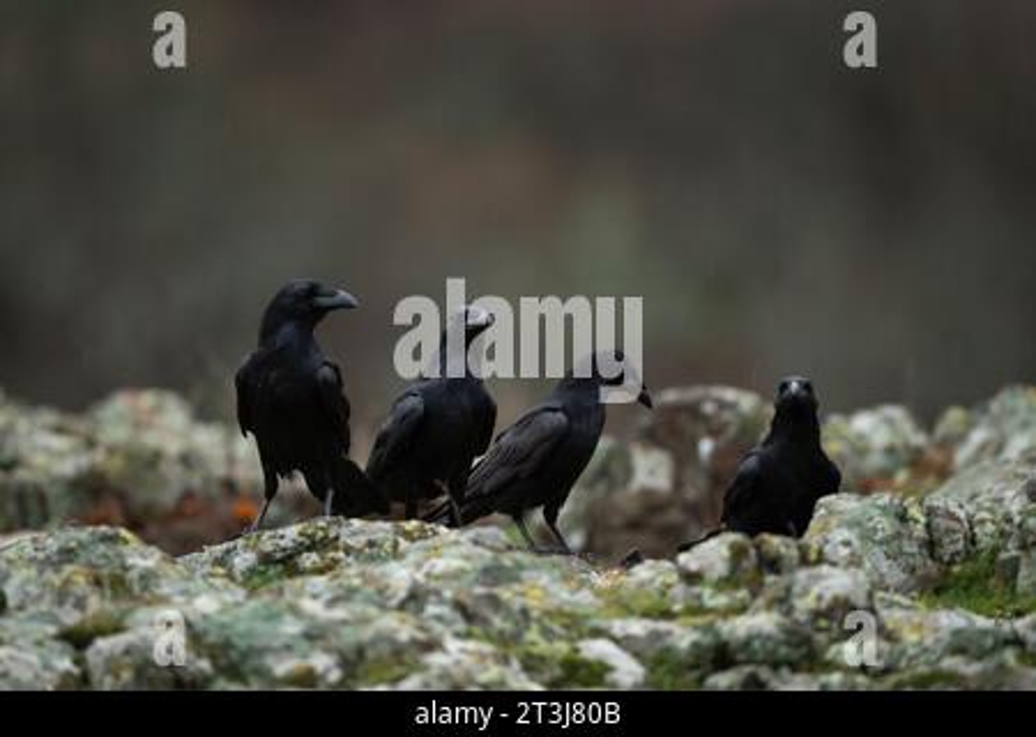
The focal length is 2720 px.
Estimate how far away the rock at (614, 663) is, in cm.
1004.7
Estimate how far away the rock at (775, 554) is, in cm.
1048.4
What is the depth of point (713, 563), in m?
10.555
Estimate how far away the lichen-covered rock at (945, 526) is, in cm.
1261.7
